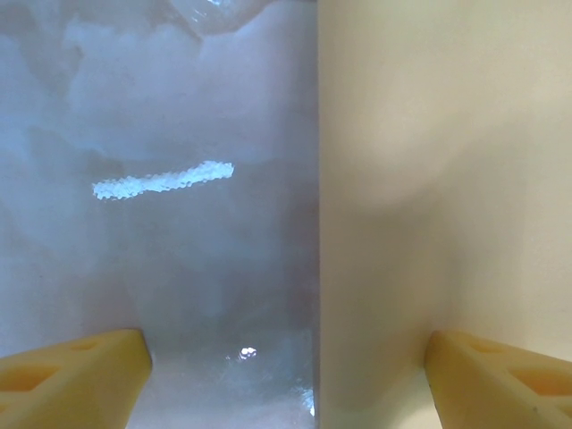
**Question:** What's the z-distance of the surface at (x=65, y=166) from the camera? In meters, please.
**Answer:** about 0.084 meters

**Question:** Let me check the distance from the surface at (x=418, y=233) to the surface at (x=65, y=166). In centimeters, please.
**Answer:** about 8.8 centimeters

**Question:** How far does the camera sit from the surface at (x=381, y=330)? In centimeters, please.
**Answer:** about 9.3 centimeters

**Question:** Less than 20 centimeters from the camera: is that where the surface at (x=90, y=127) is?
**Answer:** yes

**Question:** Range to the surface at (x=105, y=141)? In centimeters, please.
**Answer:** about 8.3 centimeters

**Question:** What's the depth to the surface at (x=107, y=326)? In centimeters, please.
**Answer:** about 9.3 centimeters

